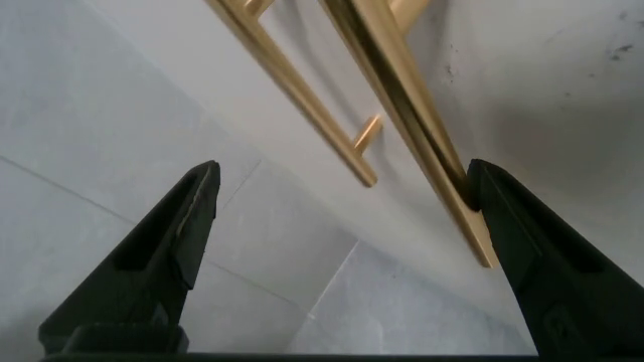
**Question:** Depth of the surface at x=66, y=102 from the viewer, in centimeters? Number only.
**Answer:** 41

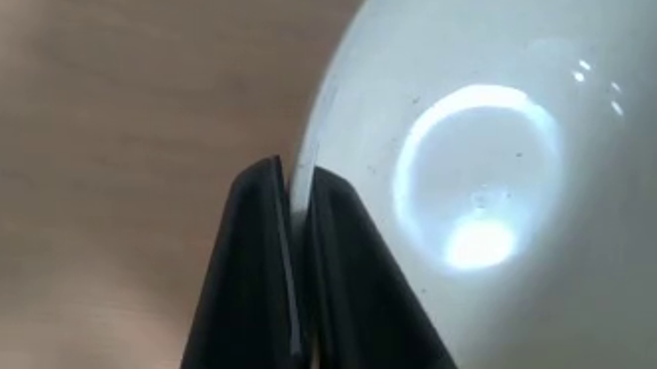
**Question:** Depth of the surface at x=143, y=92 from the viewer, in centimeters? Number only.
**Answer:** 17

